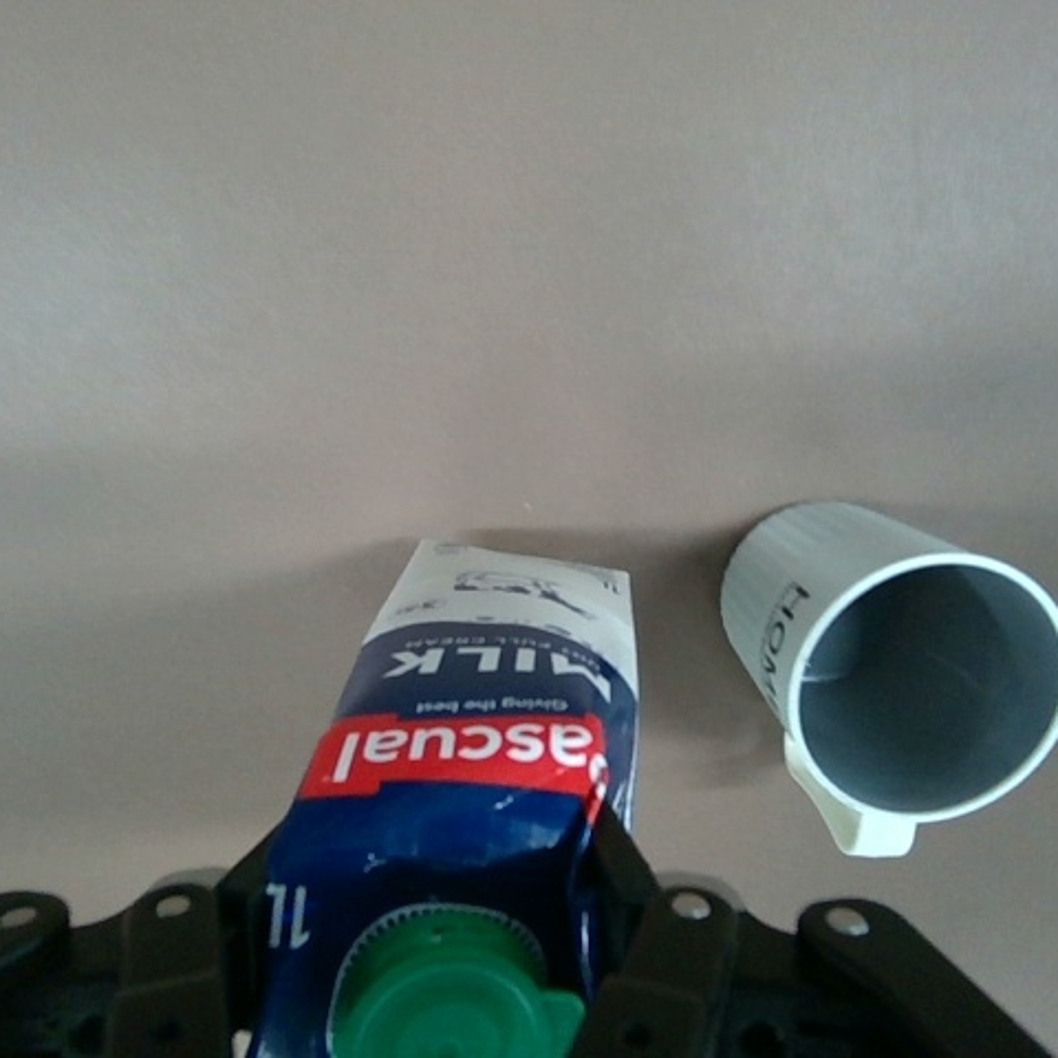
1. Down or up in the picture: which way must the green cap at (446, 986) go to end up at the cup at (911, 660)?
1. up
2. down
1. up
2. The green cap at (446, 986) is the target. Which way does the cup at (911, 660) have to move in the image to reach it, right or left?
1. left
2. right
1. left
3. Considering only width, is the cup at (911, 660) too wide to pass between fingers opened to 5 centimeters?
1. Yes
2. No
1. Yes
4. For the green cap at (446, 986) to reach the cup at (911, 660), which depth direction relative to the camera is needed: farther or closer?
1. closer
2. farther
2. farther
